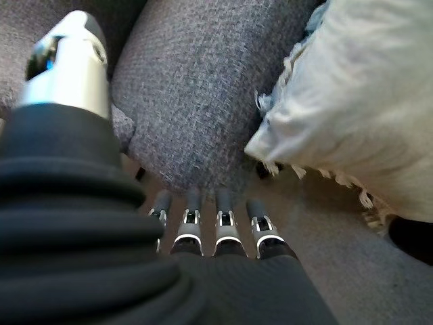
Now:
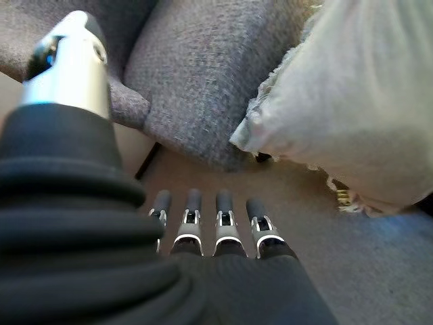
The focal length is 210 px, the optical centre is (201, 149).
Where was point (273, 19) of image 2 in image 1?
[279, 27]
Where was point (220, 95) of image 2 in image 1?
[213, 124]
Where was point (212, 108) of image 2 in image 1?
[203, 140]
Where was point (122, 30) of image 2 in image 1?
[109, 34]
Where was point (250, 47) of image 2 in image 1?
[250, 63]
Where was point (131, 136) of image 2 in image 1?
hidden
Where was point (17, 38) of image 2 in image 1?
out of view
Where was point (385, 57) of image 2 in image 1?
[425, 80]
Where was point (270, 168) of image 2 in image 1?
[274, 186]
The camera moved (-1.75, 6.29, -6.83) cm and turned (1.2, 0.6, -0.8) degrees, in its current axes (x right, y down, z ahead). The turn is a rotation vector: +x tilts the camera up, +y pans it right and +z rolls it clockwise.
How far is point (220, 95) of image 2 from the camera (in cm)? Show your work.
In image 1: (213, 124)
Lens distortion: small
With the camera's turn undone = (213, 124) rotated by (-1.2, -0.6, 0.8) degrees = (211, 129)
Parallax in y = 129 - 95 = 34 px
Pixels from centre = 129 - 149 = -20 px
Depth = (focal length · move down - pixels from centre · move ahead) / parallax = (210 · 6.29 - (-20) · (-6.83)) / 34 = (1320.9 - 136.6) / 34 = 1184.3 / 34 = 34.8 cm
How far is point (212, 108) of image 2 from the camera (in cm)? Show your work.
In image 1: (203, 140)
Lens distortion: small
With the camera's turn undone = (203, 140) rotated by (-1.2, -0.6, 0.8) degrees = (201, 144)
Parallax in y = 144 - 108 = 36 px
Pixels from centre = 144 - 149 = -5 px
Depth = (focal length · move down - pixels from centre · move ahead) / parallax = (210 · 6.29 - (-5) · (-6.83)) / 36 = (1320.9 - 34.15) / 36 = 1286.75 / 36 = 35.7 cm
